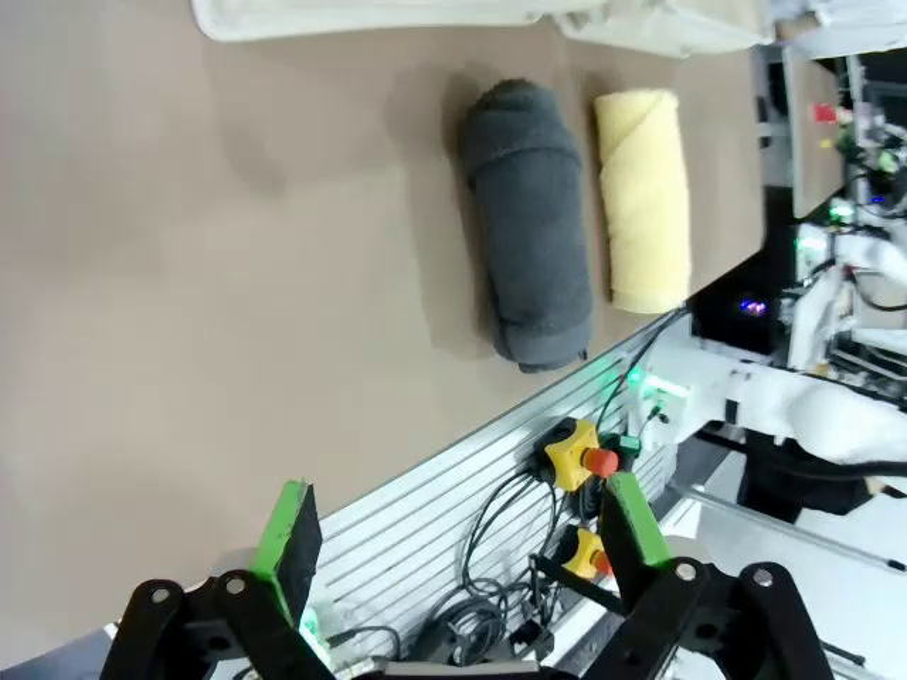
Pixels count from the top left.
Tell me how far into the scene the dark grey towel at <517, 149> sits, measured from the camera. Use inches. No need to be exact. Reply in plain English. From the lens, the dark grey towel at <517, 149> is about 12 inches away.
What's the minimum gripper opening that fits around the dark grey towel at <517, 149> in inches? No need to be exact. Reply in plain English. To grasp the dark grey towel at <517, 149>, the gripper must open about 3 inches.
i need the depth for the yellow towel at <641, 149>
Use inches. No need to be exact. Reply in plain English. By my estimate, the yellow towel at <641, 149> is 16 inches from the camera.
